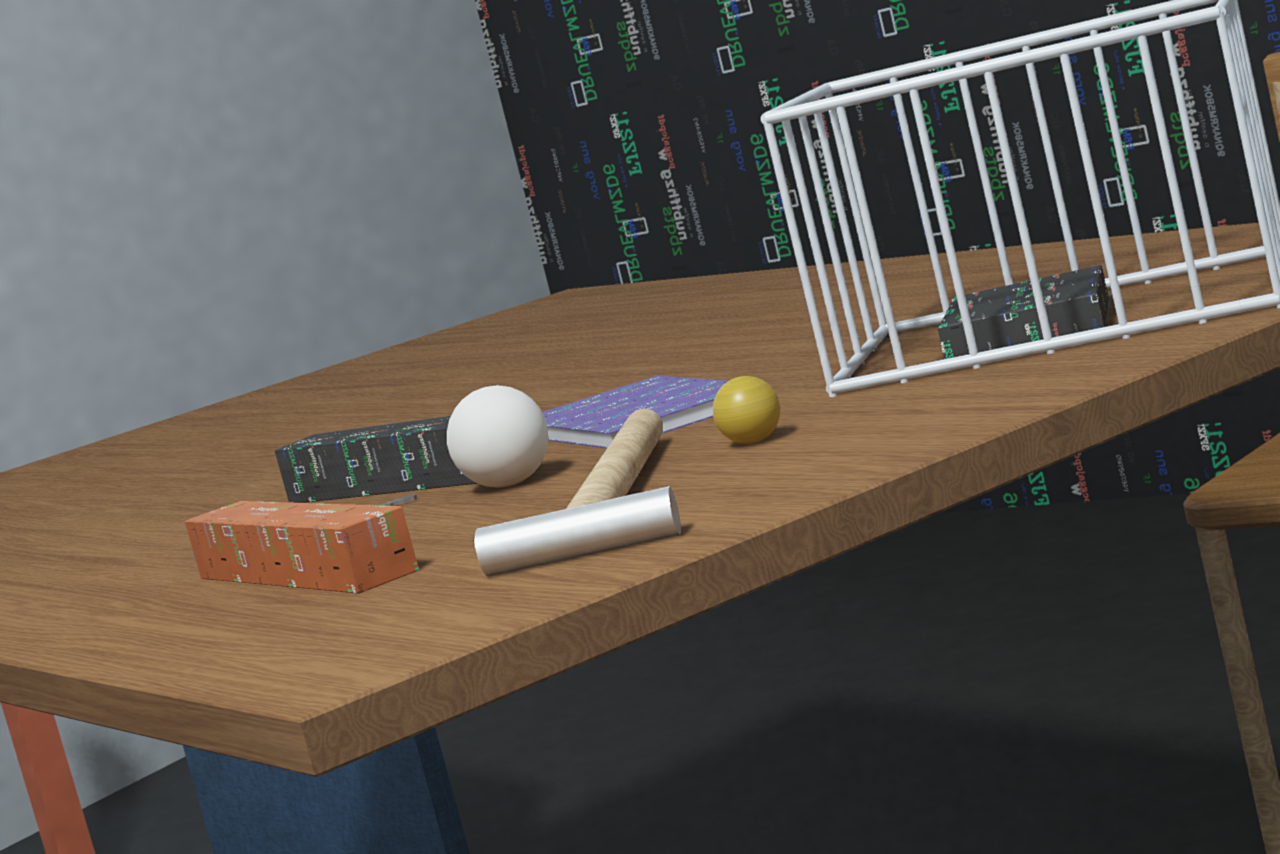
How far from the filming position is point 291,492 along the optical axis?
1799 mm

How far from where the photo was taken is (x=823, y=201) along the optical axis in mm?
1761

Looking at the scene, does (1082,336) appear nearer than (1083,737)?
Yes

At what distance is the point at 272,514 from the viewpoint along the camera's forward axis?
1.528m

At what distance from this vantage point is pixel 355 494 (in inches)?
69.37

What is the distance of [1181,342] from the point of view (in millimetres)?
1558

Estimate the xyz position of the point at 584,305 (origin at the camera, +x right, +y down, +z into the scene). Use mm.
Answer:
(-58, -126, 2610)

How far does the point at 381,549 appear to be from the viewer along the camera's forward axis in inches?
56.49

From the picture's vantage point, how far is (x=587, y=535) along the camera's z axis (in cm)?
136.2

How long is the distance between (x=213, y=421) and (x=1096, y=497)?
2.526m

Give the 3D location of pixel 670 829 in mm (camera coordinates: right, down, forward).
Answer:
(41, 541, 3375)

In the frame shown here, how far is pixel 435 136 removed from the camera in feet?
16.582

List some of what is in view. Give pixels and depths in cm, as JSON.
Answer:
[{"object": "hammer", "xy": [590, 510], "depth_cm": 136.6}, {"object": "box", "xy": [369, 461], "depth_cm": 174.5}]

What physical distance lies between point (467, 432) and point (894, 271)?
729 mm

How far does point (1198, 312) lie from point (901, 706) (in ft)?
6.931

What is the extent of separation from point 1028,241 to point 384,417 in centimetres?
70.6

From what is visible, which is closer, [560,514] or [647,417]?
[560,514]

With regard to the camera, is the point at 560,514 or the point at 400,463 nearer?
the point at 560,514
